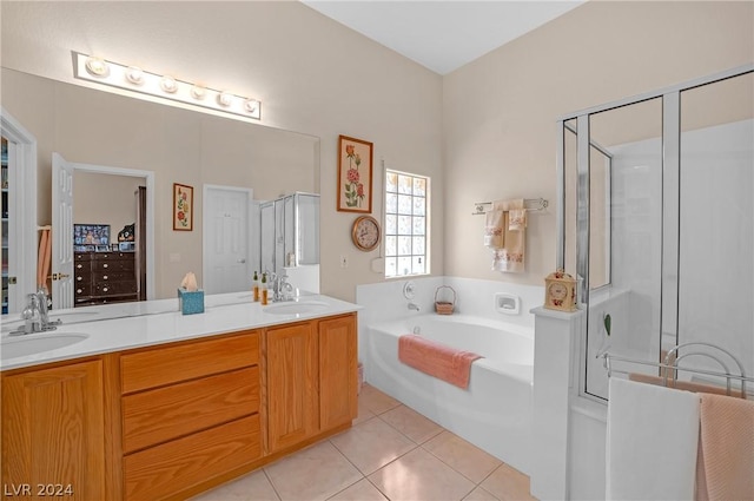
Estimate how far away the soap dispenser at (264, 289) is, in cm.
226.4
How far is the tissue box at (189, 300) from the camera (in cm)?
192.7
